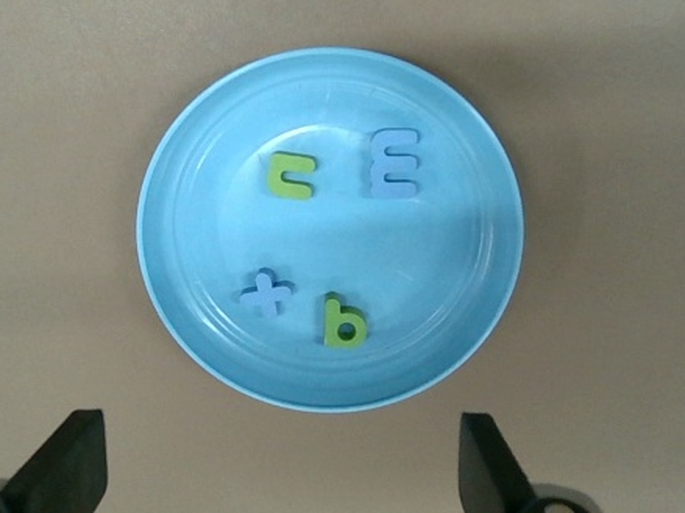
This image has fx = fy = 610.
State whether the blue plate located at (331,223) appears left or right of the gripper. Reply in plain English.
Answer:
Confirmed: right.
Give the along-axis distance from the fingertip plane to the blue plate. Use cm. Reply in plain English.
Answer:
Looks like 17.2 cm.
